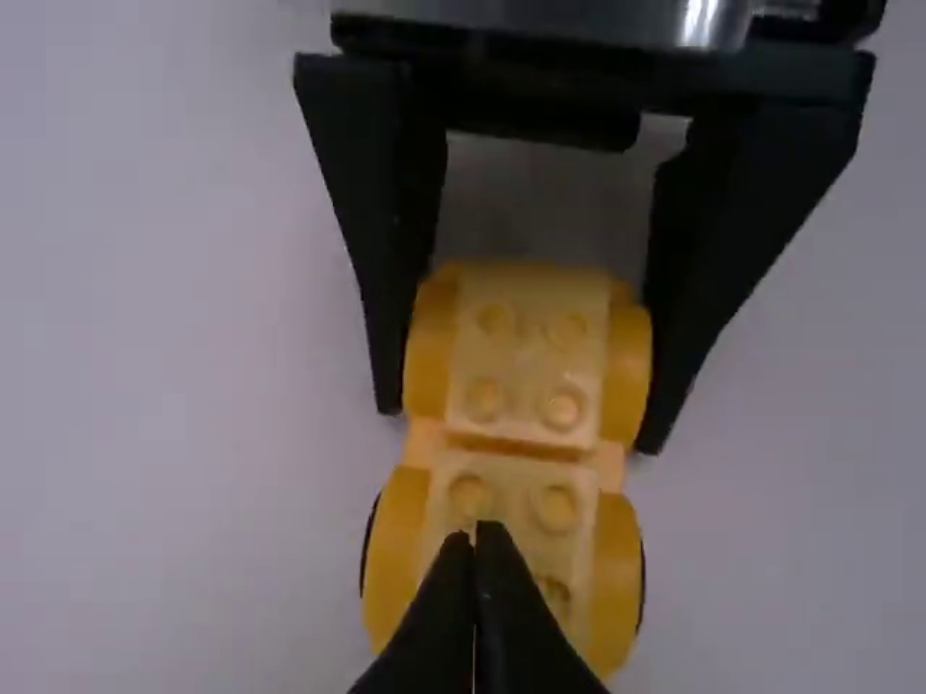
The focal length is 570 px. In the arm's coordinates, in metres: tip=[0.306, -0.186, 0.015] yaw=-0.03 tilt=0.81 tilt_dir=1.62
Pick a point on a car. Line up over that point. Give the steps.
Car: pixel (525, 362)
Spot straight below the gripper: (494, 557)
Offset right in the image ~ 0.009 m
Offset up in the image ~ 0.037 m
Image right, in the arm's axes = (cos(yaw), sin(yaw)) = (cos(-0.03), sin(-0.03)) = (1.000, -0.030)
Image up, in the arm's axes = (-sin(yaw), cos(yaw)) = (0.030, 1.000)
Move = offset right * image right + offset up * image up = 0.009 * (1.000, -0.030) + 0.037 * (0.030, 1.000) = (0.010, 0.037) m
New position = tip + move = (0.306, -0.186) + (0.010, 0.037) = (0.316, -0.149) m
Distance to move = sqrt(0.010**2 + 0.037**2) = 0.038 m
Lined up before moving (within 0.02 m)? 0.038 >= 0.02, so no
